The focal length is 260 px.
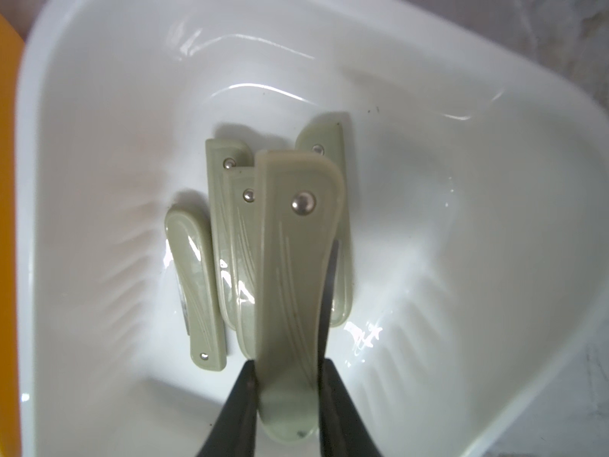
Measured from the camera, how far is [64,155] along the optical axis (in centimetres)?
7.7

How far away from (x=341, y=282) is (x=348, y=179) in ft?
0.16

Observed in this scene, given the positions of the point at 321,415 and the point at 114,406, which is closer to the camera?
the point at 321,415

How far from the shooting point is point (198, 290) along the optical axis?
137 millimetres

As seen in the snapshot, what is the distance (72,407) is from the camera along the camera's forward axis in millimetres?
124

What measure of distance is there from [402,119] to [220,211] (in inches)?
3.61

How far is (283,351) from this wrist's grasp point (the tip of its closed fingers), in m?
0.02

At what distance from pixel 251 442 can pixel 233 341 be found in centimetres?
9.9

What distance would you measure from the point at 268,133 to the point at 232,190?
0.03 m

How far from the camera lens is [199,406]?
7.02 inches

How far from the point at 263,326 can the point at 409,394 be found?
84mm

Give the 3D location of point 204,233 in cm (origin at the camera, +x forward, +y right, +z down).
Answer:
(12.9, -5.2, 0.2)

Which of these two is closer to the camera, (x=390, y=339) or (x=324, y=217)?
(x=324, y=217)

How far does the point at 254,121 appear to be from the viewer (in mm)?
118

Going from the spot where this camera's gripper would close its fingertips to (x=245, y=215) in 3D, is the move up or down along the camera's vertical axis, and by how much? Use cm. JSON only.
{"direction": "up", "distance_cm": 5.6}

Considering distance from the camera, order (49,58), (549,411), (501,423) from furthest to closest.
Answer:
(549,411)
(501,423)
(49,58)

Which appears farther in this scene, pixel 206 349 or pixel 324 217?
pixel 206 349

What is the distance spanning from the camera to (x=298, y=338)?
0.252 ft

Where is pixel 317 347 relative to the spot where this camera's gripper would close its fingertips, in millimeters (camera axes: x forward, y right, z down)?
(-16, 9, -16)

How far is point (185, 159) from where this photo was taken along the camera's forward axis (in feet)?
0.41

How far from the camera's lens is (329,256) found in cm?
7.6

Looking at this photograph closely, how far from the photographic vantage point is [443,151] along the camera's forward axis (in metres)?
0.12

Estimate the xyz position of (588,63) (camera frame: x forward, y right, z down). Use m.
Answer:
(0.113, 0.117, -0.064)

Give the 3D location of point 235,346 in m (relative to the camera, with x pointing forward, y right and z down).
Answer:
(0.161, -0.044, 0.070)

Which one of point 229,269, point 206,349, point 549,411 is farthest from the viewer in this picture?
point 549,411

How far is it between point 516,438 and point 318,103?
0.24 m

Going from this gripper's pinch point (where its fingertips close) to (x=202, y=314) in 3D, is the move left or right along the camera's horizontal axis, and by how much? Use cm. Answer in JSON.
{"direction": "left", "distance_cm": 5.3}
